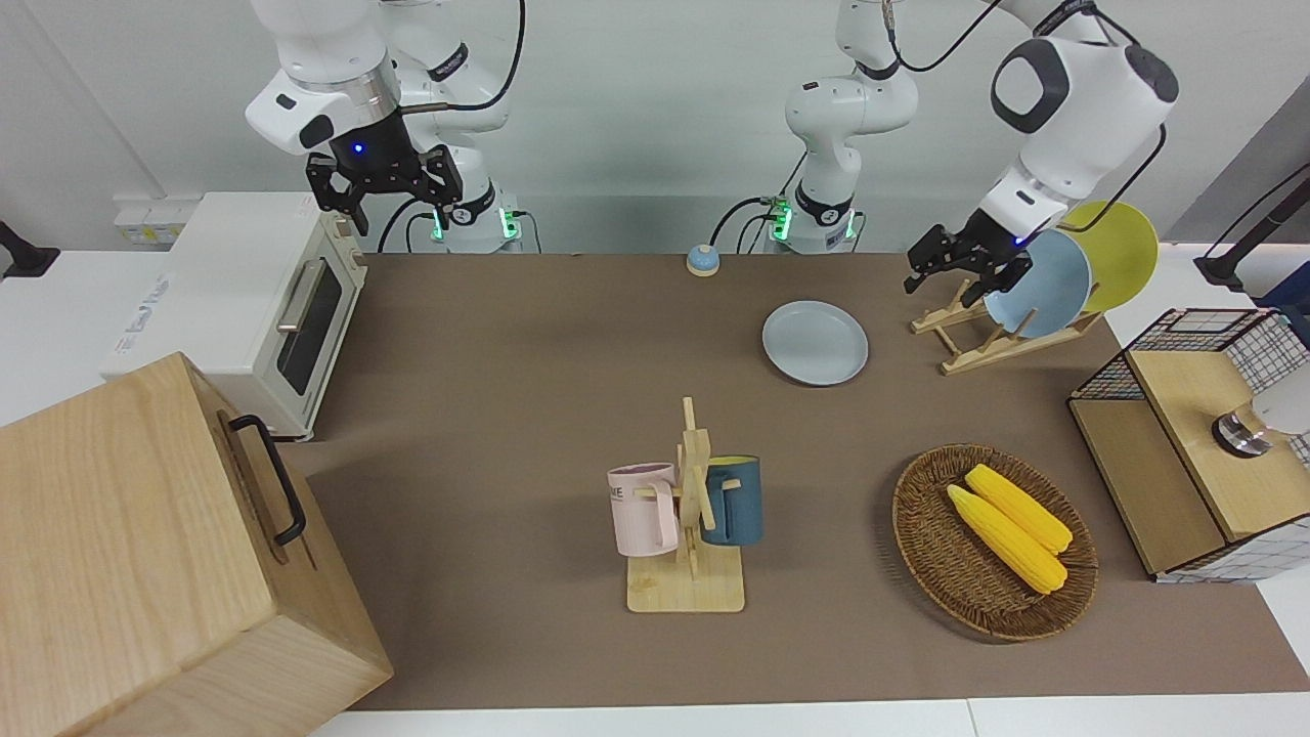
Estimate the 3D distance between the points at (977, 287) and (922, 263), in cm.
11.1
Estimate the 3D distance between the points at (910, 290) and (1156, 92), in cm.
33.0
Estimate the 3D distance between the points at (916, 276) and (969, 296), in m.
0.099
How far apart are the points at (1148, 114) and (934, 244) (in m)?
0.239
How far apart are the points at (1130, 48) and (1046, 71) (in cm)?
7.2
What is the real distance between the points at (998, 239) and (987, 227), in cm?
1.9
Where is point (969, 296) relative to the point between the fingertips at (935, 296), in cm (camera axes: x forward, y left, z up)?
-0.3, -4.6, 0.0
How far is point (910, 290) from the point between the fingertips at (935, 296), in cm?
5.1
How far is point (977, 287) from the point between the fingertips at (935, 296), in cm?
5.4
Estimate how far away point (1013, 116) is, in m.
0.704
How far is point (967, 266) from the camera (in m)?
0.822
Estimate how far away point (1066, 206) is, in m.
0.703
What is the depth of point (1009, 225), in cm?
69.5
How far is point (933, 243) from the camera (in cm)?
79.6
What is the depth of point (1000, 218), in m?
0.697
